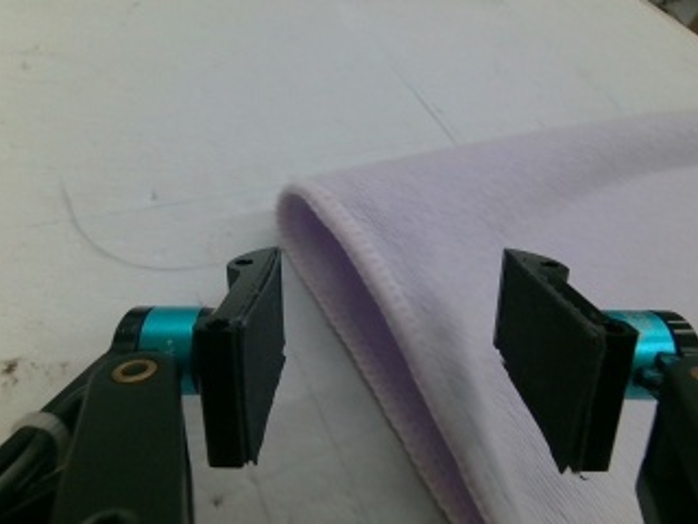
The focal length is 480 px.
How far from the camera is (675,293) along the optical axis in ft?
0.579

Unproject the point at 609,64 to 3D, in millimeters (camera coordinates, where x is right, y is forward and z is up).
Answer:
(167, 303, 127)

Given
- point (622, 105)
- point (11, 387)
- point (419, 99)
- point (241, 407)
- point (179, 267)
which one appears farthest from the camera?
point (622, 105)

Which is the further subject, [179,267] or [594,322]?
[179,267]

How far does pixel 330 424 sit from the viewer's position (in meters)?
0.112

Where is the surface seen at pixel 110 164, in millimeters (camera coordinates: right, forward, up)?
(-72, 141, 29)

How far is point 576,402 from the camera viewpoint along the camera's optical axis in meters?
0.071

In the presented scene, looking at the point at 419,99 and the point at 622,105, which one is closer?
the point at 419,99

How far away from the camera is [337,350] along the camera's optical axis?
0.397ft

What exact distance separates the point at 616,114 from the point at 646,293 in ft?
0.440

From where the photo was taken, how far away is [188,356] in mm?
74

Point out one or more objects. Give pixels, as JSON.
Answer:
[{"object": "cloth", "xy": [590, 186]}]

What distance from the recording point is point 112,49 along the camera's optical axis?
0.175 m

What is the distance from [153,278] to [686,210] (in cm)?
22.1

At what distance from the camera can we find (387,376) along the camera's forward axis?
0.103 metres

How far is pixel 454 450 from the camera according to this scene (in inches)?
3.50

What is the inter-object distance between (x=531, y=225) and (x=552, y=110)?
10.4 cm
